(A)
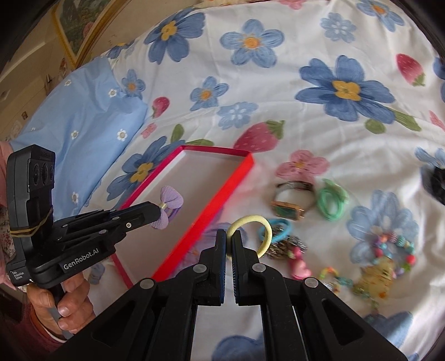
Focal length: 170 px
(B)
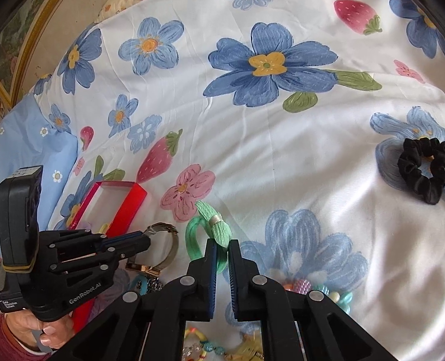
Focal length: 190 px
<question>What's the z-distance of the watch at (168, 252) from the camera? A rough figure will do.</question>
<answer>18 centimetres</answer>
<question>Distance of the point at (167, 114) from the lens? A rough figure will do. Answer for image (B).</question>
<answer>39 centimetres</answer>
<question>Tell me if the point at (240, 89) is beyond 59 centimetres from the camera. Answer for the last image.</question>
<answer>nope</answer>
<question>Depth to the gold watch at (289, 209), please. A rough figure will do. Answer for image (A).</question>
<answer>20 centimetres</answer>
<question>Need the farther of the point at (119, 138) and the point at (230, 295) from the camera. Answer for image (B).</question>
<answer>the point at (119, 138)</answer>
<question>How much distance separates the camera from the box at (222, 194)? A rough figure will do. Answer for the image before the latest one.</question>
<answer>25 centimetres</answer>
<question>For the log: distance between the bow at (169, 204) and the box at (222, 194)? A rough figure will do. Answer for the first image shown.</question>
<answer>9 centimetres</answer>
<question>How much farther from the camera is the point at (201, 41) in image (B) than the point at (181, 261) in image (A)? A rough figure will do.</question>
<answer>13 centimetres</answer>
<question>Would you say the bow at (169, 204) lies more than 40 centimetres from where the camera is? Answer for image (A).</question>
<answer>nope</answer>
